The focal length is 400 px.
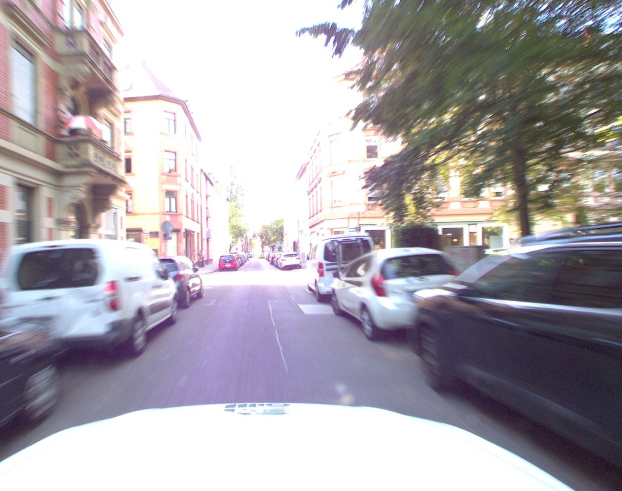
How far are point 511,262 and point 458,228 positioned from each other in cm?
3026

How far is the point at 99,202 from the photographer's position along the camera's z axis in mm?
14266

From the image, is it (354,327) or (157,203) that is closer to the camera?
(354,327)

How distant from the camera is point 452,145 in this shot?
38.7ft

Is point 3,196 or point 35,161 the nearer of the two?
point 3,196

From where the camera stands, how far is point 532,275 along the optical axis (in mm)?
3350

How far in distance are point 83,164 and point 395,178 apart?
953cm

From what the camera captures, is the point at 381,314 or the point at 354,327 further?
the point at 354,327

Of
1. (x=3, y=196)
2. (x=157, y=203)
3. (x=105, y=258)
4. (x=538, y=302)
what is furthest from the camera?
(x=157, y=203)

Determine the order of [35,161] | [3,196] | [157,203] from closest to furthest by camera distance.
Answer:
[3,196] → [35,161] → [157,203]

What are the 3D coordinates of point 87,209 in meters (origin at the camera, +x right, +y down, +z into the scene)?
(-8.29, -1.31, 13.80)

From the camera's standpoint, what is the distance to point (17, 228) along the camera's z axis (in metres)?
9.76

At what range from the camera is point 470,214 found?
1280 inches

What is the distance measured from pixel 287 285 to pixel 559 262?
14.5m

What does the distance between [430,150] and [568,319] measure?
1087cm

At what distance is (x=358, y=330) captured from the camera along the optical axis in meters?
7.86

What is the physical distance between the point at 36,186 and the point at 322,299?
8.97m

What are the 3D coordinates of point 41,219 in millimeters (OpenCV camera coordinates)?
(-7878, -755, 10682)

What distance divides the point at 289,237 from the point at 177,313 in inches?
2452

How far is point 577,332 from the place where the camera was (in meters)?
2.87

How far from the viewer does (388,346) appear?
663 cm

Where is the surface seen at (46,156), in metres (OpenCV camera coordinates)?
(-7.96, -2.66, 11.08)

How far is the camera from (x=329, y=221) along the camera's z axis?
109 ft
